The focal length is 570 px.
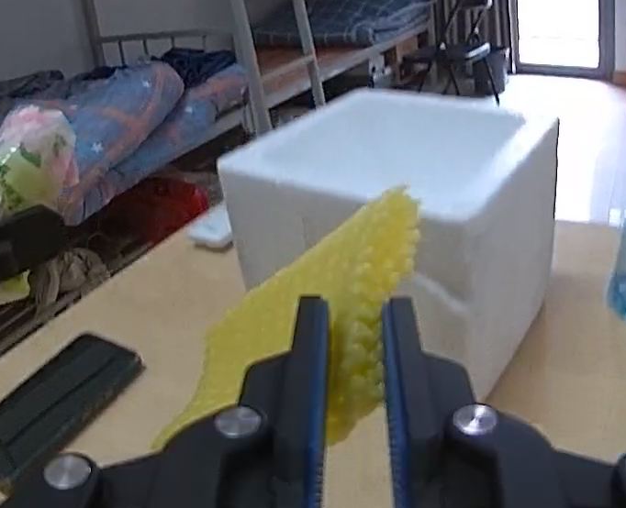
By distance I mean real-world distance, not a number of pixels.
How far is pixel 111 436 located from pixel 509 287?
292 millimetres

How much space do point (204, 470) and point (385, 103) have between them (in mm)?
398

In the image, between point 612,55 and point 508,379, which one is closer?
point 508,379

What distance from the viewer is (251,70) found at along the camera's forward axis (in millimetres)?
1805

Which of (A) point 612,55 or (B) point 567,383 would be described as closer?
(B) point 567,383

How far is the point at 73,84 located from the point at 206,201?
75.3cm

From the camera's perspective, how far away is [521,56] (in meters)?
3.529

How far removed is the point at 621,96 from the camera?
9.676ft

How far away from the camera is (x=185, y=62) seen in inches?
76.55

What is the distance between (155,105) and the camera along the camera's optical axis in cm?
158.5

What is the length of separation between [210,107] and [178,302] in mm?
1469

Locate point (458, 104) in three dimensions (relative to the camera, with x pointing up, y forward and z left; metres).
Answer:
(0.112, 0.403, -0.109)

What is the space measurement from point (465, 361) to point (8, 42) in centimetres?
248.2

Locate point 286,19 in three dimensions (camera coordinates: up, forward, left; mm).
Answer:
(1383, 3142, 169)

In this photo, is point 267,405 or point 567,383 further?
point 567,383

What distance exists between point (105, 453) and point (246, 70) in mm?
1636

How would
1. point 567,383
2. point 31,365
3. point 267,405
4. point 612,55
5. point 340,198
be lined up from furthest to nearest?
point 612,55 > point 31,365 > point 567,383 > point 340,198 > point 267,405

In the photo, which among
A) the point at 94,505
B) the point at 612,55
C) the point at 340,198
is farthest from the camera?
the point at 612,55

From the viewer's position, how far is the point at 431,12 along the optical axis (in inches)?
133.95

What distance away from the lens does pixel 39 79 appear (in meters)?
2.076

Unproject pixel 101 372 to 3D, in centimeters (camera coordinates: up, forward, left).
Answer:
(-9.8, 42.1, 16.8)

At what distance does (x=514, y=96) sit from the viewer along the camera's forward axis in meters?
3.153

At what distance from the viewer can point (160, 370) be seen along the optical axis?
0.435 m
